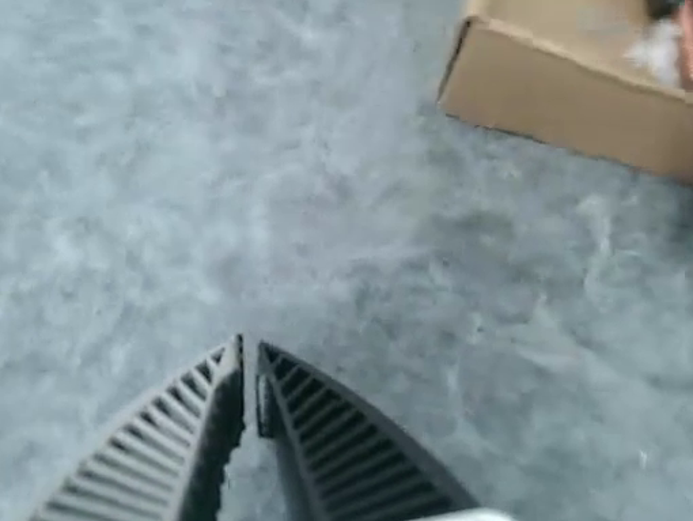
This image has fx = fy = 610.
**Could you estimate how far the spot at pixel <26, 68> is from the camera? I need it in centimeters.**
19.7

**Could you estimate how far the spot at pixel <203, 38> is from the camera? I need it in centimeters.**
20.7

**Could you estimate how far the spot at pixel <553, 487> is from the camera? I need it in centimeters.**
16.3

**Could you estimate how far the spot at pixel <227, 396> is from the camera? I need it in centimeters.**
11.1

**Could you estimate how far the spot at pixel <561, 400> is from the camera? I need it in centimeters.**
17.1

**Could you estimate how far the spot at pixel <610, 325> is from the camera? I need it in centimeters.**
18.0

